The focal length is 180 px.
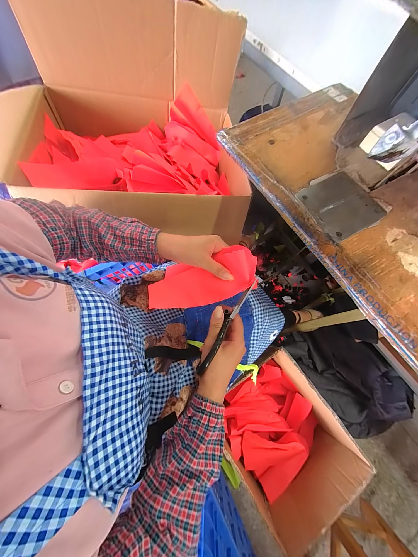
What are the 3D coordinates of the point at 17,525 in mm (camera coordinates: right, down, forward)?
(-117, 151, 111)

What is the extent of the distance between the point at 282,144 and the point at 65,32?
0.610 m

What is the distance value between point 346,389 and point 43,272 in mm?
1182

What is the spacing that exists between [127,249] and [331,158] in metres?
0.461

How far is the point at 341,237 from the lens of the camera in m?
0.332

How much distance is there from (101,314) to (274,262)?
100.4 cm

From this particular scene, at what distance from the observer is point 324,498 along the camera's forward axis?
0.496 meters

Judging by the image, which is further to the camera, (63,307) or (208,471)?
(208,471)

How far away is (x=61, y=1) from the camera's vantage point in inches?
15.98

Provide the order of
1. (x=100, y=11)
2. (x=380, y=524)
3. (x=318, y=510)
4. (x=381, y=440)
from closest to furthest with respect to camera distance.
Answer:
(x=100, y=11), (x=318, y=510), (x=380, y=524), (x=381, y=440)

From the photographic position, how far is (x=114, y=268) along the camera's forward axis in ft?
2.161

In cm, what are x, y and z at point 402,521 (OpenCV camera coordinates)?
(79.6, 99.9, 74.8)

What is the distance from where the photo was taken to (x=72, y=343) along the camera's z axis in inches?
7.44

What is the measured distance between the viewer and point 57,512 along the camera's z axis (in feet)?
0.416

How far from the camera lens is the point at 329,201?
358 mm

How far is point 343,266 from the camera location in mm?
316

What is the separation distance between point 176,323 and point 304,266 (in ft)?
2.644

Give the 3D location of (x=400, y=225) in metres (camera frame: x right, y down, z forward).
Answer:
(0.358, -0.099, 0.340)

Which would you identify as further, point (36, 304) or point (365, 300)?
point (365, 300)

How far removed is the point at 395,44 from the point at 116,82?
667 mm

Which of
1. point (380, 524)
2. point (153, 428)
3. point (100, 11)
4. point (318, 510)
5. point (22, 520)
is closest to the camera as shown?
point (22, 520)

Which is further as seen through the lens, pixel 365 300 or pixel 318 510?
pixel 318 510

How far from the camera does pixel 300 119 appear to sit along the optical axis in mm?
430
